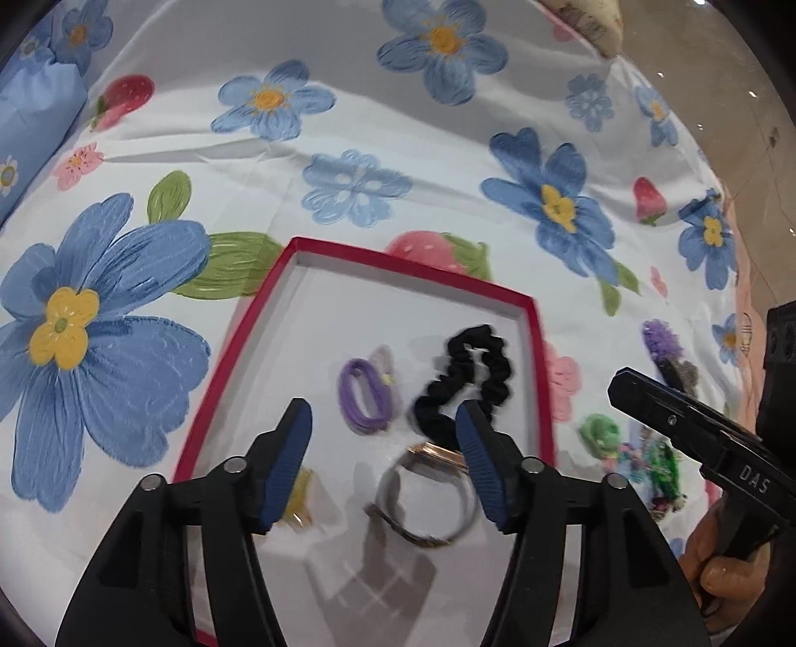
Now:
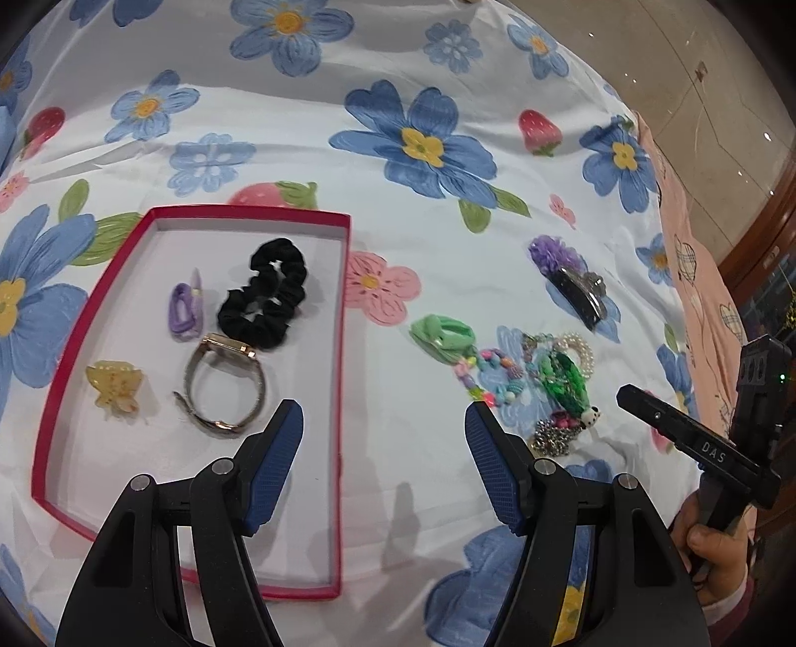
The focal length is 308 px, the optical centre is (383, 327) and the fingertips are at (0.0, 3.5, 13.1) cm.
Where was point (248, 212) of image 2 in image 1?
[427, 272]
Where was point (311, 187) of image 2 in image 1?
[481, 249]
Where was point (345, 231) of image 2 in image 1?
[530, 315]
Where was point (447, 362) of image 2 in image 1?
[599, 457]
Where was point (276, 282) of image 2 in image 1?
[476, 374]
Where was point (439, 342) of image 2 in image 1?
[601, 442]
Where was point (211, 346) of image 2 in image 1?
[423, 456]
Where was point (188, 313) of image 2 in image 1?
[378, 405]
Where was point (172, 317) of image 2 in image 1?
[349, 402]
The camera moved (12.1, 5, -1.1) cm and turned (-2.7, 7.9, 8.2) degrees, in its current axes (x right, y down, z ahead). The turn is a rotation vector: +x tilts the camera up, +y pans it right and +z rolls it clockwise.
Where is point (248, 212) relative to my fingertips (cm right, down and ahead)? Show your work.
In image 1: (427, 272)
Lens distortion: too large to triangulate
Depth ≈ 25.5 cm
Right of the camera ≈ -12.7 cm
Down from the camera ≈ -10.8 cm
Offset = (right, down, depth) - fingertips = (-12.7, -10.8, 25.5) - (0.0, 3.5, 13.1) = (-12.7, -14.3, 12.4) cm
Between the fingers? no
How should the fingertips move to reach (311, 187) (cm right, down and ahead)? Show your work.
In image 1: (481, 249)
Lens distortion: too large to triangulate
Depth ≈ 29.8 cm
Right of the camera ≈ -7.8 cm
Down from the camera ≈ -14.9 cm
Offset = (right, down, depth) - fingertips = (-7.8, -14.9, 29.8) - (0.0, 3.5, 13.1) = (-7.8, -18.4, 16.7) cm
Between the fingers? no
